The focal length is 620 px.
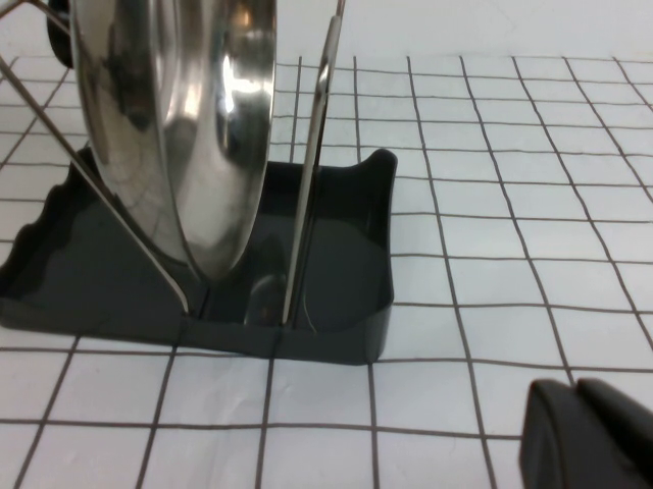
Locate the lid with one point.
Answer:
(185, 122)

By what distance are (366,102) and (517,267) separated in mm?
209

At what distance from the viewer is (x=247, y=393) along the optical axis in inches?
12.15

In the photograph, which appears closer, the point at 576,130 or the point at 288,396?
the point at 288,396

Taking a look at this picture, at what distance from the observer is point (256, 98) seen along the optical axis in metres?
0.35

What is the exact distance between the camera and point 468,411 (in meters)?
0.31

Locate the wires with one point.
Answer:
[311, 173]

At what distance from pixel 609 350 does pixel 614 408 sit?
265mm

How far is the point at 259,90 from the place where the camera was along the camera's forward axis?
350 millimetres

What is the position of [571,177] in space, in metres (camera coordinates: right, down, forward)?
(0.184, -0.060, 0.464)

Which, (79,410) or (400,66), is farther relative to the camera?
(400,66)

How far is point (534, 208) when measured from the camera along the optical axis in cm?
43.4

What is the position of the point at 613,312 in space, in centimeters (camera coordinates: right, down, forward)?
(16.9, 3.2, 36.5)

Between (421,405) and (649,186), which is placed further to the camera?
(649,186)

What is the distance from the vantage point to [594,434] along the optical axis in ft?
0.31

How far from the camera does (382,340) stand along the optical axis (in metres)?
0.32

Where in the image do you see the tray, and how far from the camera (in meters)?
(342, 256), 0.388 meters

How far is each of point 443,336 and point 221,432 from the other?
13.1cm

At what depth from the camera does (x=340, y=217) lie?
0.41 m

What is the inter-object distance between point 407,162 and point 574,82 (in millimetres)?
217
